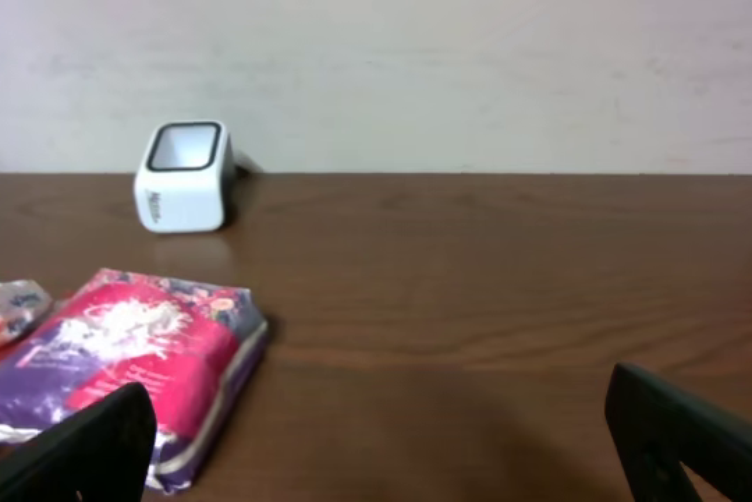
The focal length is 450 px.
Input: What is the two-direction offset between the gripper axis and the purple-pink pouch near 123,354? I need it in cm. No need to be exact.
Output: Move the gripper 13 centimetres to the left and 8 centimetres down.
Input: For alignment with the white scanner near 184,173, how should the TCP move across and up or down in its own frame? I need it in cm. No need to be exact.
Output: Aligning the claw with the white scanner near 184,173 in the end effector's frame takes 19 centimetres to the left and 5 centimetres down.
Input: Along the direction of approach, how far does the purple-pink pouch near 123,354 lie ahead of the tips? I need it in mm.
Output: 127 millimetres ahead.
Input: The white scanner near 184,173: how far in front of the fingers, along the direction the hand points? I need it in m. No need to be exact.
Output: About 0.37 metres.
